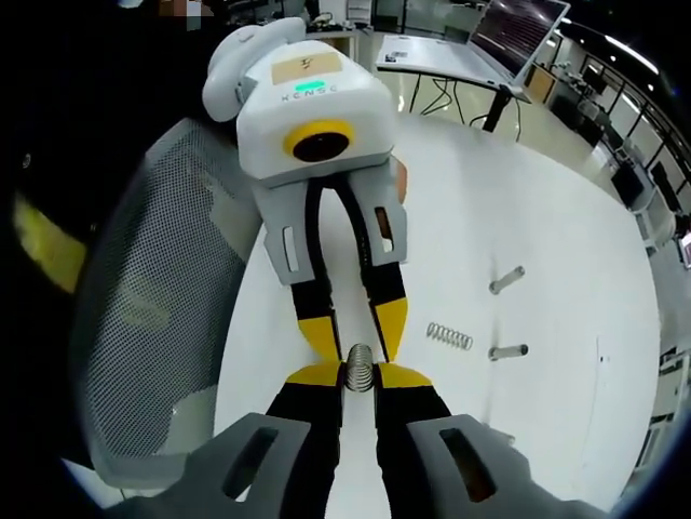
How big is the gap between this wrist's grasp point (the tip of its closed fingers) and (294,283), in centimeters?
6.5

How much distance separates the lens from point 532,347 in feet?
0.701

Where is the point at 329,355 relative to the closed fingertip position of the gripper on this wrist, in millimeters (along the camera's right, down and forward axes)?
(-20, -4, 12)

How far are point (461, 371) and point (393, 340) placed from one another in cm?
13.3

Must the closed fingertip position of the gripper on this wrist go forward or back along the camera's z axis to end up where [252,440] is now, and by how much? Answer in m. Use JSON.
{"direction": "back", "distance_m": 0.080}

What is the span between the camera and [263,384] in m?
0.205

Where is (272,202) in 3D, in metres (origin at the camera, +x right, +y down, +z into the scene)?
(-0.047, -0.035, 0.122)

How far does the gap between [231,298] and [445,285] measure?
10.74 inches

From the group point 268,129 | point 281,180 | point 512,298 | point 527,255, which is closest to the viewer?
point 268,129

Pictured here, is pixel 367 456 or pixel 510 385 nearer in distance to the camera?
pixel 367 456

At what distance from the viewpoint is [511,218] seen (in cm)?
29.2

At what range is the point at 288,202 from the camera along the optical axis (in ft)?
0.406

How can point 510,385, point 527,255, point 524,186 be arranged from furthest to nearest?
point 524,186 > point 527,255 > point 510,385

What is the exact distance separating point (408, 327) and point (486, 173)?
11.83 inches

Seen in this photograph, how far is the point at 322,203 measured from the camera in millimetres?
298

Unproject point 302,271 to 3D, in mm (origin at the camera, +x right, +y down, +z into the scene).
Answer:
(-30, 4, 130)

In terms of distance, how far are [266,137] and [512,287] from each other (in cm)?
30.7

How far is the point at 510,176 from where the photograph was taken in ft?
1.092

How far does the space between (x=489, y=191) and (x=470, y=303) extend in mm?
197

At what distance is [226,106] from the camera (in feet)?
0.221

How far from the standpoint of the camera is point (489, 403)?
0.191m

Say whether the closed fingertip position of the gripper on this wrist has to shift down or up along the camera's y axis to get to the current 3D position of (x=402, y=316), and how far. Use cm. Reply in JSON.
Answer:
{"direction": "up", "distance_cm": 3.0}

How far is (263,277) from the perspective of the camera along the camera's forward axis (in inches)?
10.07

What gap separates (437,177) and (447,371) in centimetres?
27.2

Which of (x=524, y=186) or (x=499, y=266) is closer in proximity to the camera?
(x=499, y=266)

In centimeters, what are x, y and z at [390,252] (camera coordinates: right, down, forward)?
(2.1, -0.7, 13.3)

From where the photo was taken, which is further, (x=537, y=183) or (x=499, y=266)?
(x=537, y=183)
